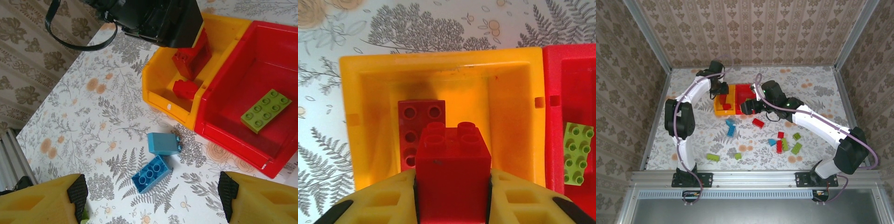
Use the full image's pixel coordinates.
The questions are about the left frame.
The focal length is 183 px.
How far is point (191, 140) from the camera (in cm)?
31.6
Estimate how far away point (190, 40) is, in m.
0.233
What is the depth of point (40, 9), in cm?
50.5
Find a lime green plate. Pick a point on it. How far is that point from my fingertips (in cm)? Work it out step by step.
Where the fingertips would meet: at (152, 181), depth ≈ 9.3 cm
Lime green plate: at (265, 110), depth ≈ 26.2 cm
Forward = object depth - fingertip depth = 26.2 - 9.3 = 16.9 cm
Right of the fingertips ≈ 16.6 cm
Down from the fingertips ≈ -3.8 cm
Distance = √(forward² + right² + down²) = √(16.9² + 16.6² + (-3.8)²) = 24.0 cm
